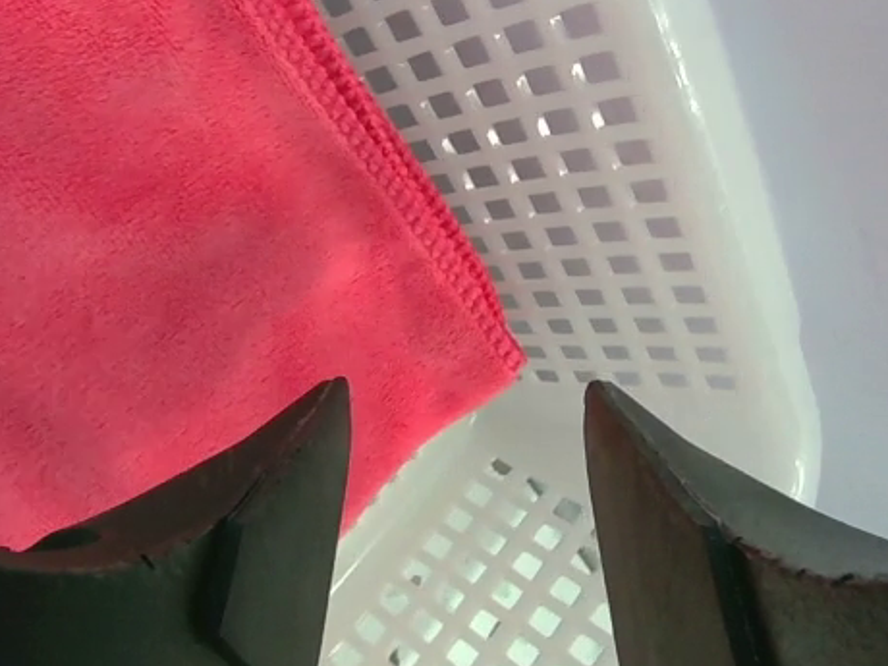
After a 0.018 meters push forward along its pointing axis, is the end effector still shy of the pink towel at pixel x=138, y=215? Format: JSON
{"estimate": true}
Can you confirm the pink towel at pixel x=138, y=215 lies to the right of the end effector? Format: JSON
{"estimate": false}
